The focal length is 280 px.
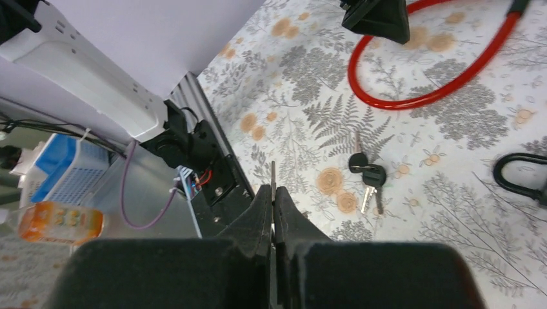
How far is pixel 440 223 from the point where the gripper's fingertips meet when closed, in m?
0.243

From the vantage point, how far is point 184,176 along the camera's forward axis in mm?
589

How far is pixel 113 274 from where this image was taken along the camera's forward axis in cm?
3.2

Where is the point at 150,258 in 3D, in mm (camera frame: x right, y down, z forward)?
(-15, 12, 33)

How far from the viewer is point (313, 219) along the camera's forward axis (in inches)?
15.36

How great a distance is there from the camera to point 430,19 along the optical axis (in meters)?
0.392

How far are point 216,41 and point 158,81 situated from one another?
0.185 meters

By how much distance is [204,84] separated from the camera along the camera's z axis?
673 millimetres

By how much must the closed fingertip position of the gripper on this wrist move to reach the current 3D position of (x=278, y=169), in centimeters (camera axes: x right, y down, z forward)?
(0.4, 0.1, 30.5)

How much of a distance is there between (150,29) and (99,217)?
48.2 cm

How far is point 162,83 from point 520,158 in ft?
2.431

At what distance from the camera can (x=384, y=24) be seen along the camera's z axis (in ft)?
1.021

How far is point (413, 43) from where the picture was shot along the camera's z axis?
39.5 centimetres

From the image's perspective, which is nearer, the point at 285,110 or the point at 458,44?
the point at 458,44

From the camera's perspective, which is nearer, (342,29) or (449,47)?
(449,47)

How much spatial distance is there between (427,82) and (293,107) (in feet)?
0.681

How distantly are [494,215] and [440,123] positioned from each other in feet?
0.389

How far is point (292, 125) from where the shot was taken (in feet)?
1.544

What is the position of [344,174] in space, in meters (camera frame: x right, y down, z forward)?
(0.095, 0.023, 0.387)

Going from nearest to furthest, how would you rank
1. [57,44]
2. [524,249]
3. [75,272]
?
1. [75,272]
2. [524,249]
3. [57,44]

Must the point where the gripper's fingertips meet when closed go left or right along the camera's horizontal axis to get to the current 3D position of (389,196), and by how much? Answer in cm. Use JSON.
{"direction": "right", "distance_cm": 14.1}

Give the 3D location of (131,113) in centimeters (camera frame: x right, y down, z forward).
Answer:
(-20.3, -6.2, 39.0)

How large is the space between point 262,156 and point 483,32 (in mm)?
352

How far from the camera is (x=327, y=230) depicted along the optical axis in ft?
1.223

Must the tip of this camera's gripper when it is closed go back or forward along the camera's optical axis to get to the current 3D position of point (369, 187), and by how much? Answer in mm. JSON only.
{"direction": "forward", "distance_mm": 210}

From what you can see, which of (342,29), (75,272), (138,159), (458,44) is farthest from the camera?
(138,159)
